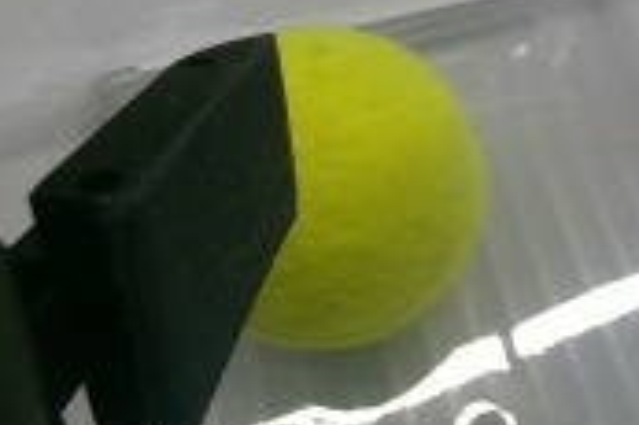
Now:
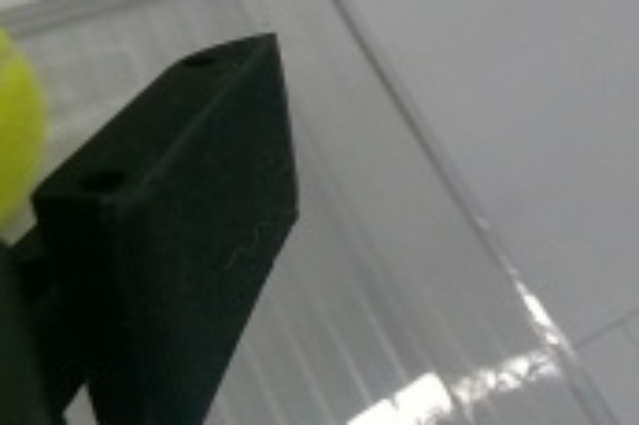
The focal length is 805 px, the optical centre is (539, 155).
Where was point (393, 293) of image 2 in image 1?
out of view
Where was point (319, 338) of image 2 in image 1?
out of view
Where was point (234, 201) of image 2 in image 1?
on the gripper
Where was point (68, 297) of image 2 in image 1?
on the gripper
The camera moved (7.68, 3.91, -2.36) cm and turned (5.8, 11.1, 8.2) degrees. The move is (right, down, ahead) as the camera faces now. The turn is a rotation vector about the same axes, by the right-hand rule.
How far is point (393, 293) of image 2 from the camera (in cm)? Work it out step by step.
Match in image 1: out of view, so can't triangulate
Estimated depth: about 21.7 cm
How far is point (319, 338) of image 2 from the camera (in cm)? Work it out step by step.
Match in image 1: out of view, so can't triangulate
Estimated depth: about 20.6 cm
